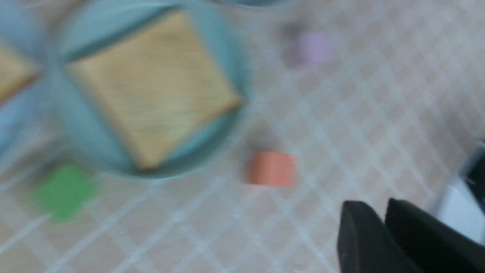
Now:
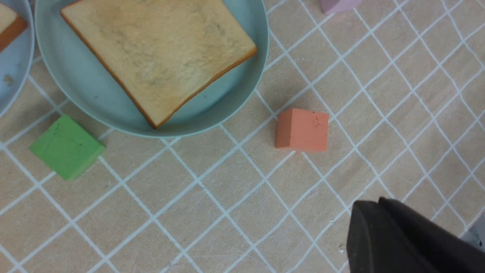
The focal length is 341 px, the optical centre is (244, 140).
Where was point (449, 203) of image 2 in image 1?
hidden
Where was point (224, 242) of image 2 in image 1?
out of view
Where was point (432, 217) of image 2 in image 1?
hidden
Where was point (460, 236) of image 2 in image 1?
hidden
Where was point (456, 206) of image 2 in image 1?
hidden
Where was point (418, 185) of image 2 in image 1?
hidden
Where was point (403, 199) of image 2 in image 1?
hidden
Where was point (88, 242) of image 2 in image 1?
out of view
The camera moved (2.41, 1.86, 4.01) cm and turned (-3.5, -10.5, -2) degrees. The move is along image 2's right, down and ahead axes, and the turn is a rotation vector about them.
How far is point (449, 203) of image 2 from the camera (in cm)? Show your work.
In image 1: hidden, so can't triangulate
Estimated depth ≈ 38.0 cm
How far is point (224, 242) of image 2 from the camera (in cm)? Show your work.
In image 1: out of view, so can't triangulate
Estimated depth ≈ 30.8 cm
